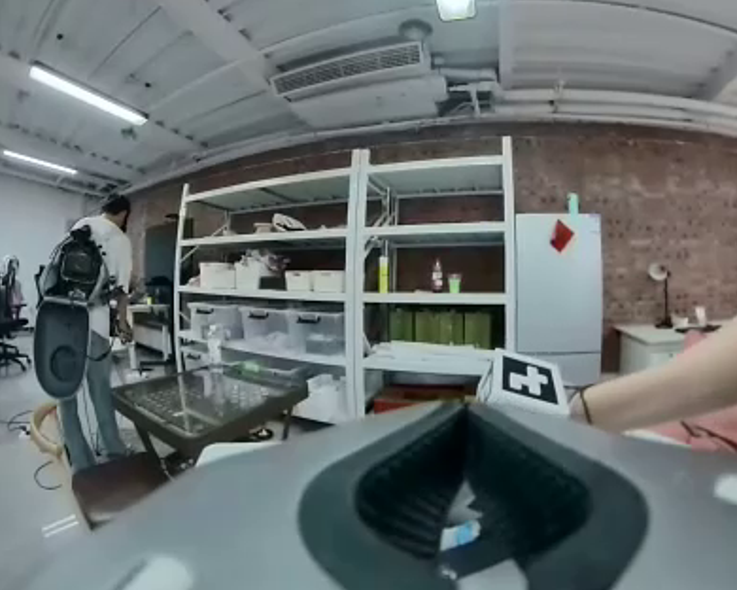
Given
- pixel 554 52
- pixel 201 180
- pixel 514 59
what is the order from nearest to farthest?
1. pixel 554 52
2. pixel 514 59
3. pixel 201 180

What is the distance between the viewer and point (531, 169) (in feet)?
6.34

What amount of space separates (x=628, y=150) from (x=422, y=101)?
1842mm

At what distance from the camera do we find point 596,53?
1.25 m

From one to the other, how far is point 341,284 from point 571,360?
1.55 metres

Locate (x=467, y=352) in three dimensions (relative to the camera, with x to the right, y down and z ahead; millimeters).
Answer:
(608, 377, 1717)

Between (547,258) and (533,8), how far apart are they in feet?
5.60

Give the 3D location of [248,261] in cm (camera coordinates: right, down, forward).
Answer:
(-100.1, -25.7, 240.6)

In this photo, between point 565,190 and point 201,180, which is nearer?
point 565,190

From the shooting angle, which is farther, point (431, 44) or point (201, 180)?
point (201, 180)

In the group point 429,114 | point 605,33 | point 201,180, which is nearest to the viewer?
point 605,33

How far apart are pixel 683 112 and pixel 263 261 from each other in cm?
376.6

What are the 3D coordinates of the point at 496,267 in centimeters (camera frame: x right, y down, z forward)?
(97.5, -20.4, 204.1)

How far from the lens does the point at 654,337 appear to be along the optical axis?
49.07 inches

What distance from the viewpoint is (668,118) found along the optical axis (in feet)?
3.97

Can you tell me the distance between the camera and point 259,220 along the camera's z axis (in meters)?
3.17

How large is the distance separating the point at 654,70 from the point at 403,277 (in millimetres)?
2866

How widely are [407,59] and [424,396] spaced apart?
2.43 meters

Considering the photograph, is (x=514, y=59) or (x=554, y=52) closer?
(x=554, y=52)

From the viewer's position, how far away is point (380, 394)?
2.21 metres

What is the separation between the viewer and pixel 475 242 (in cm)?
208.0

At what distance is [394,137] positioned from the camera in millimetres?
2449

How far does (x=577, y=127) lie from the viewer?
172.6 centimetres
